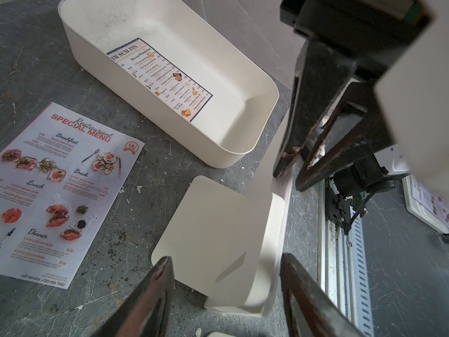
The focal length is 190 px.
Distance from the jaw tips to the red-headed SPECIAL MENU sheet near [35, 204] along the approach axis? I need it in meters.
Looks like 0.118 m.

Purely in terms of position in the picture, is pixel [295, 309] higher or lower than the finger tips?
In the picture, pixel [295, 309] appears lower than the finger tips.

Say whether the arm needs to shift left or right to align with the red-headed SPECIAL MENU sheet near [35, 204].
Looks like left.

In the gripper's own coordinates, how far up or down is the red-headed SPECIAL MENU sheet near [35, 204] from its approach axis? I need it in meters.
Move the gripper 0.058 m down.

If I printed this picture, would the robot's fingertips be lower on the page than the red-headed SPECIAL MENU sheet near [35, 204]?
Yes.

